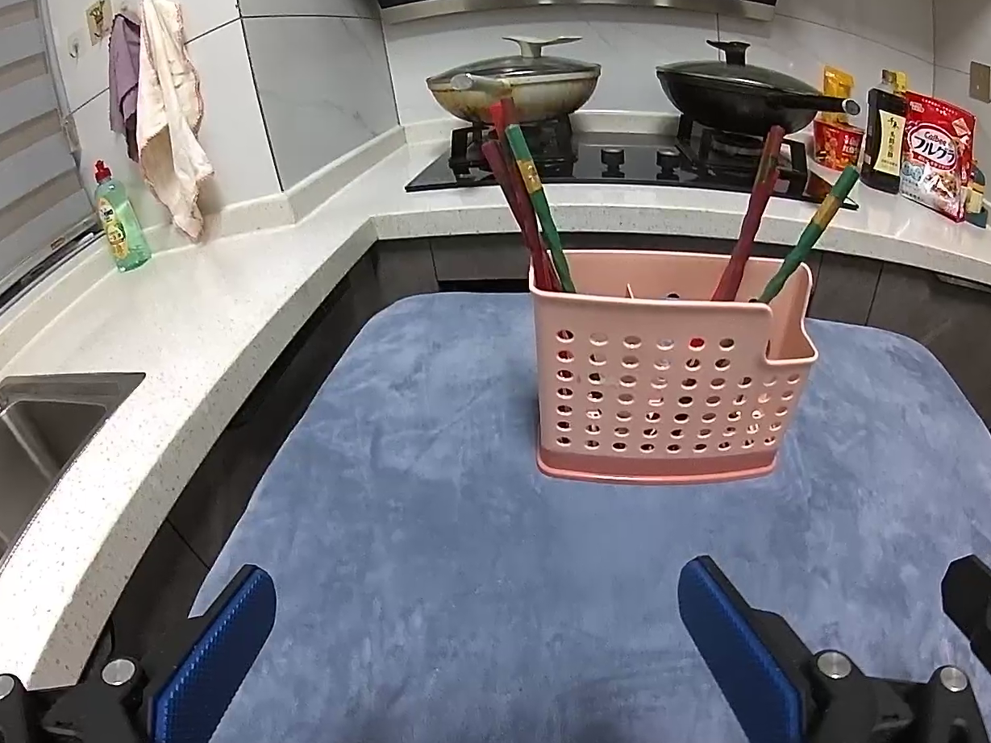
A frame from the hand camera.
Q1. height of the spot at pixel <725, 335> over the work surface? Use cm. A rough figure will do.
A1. 12

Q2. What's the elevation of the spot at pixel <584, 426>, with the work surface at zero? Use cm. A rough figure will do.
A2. 5

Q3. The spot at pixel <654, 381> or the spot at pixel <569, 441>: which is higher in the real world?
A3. spot at pixel <654, 381>

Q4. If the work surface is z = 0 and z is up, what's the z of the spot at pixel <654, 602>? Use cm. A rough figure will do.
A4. 0

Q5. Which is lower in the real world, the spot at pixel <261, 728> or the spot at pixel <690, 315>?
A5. spot at pixel <261, 728>

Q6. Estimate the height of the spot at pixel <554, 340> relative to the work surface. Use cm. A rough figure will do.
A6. 11

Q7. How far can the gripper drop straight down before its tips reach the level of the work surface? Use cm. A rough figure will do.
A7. 16

